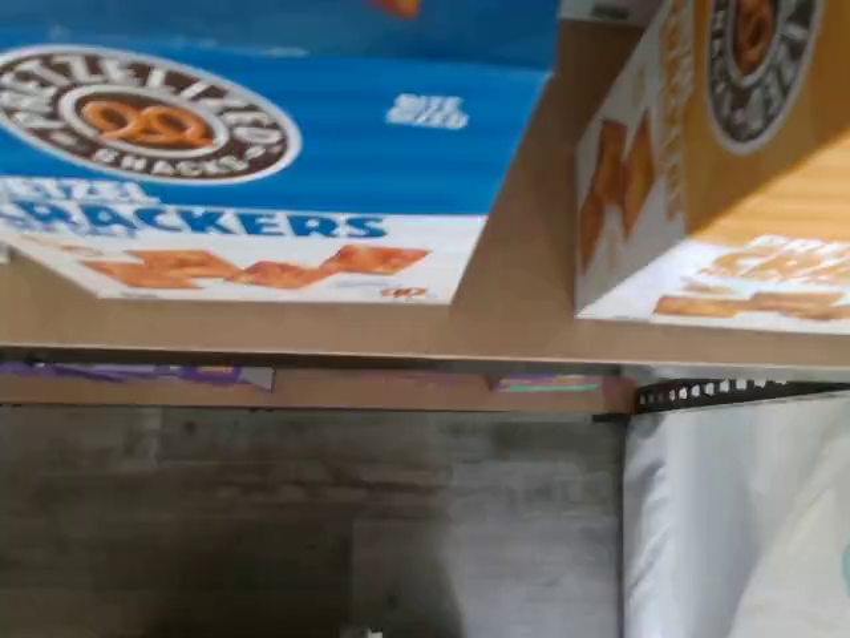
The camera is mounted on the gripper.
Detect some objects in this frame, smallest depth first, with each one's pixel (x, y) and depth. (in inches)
1. blue cracker box: [272, 150], 6.3 in
2. yellow cracker box: [713, 173], 7.3 in
3. purple package: [44, 370], 30.6 in
4. white plastic bag: [800, 585], 34.3 in
5. purple package: [260, 378], 34.5 in
6. purple package: [102, 371], 34.9 in

